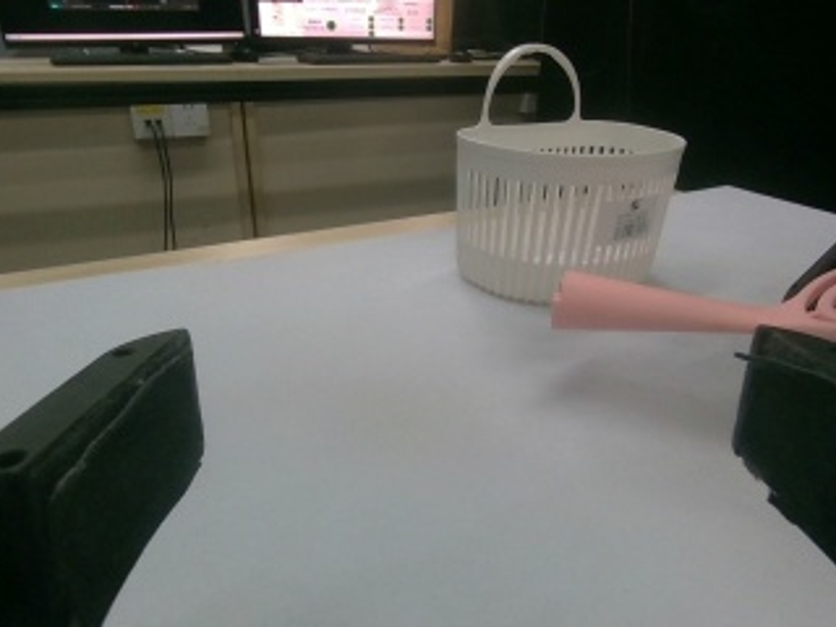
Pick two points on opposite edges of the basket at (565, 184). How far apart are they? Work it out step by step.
Physical span: about 14.0 cm
Opposite edges: (458, 152), (664, 210)
Span in the image = sqrt((664 - 458)^2 + (210 - 152)^2) = 214 px
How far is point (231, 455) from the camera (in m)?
0.242
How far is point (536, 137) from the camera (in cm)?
43.0
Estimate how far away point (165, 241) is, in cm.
142.2
